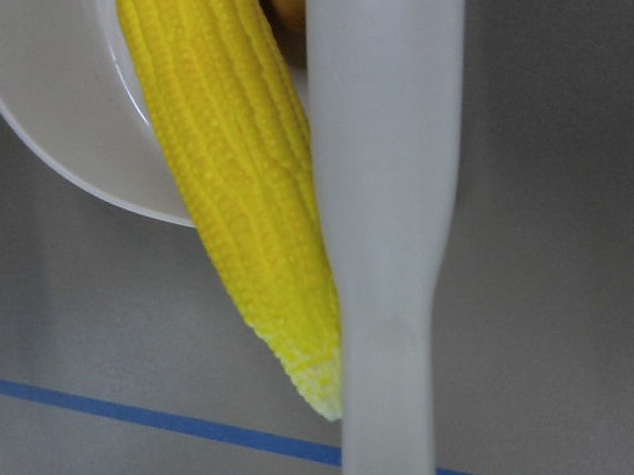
Operator: Measured from the camera, is the point at column 585, row 340 farther than the point at column 39, row 401? (Y/N)
Robot: N
Operator: The point at column 101, row 89 is how far from the point at column 39, row 401?
Robot: 20.3 cm
Operator: What's the range from the camera to the point at column 407, row 447?
Robot: 12.2 cm
Operator: Give me the range from the camera to the point at column 101, row 89.
Robot: 25.3 cm
Operator: Tell me the distance between the point at column 605, row 432 and the point at column 407, row 447.
Robot: 13.9 cm
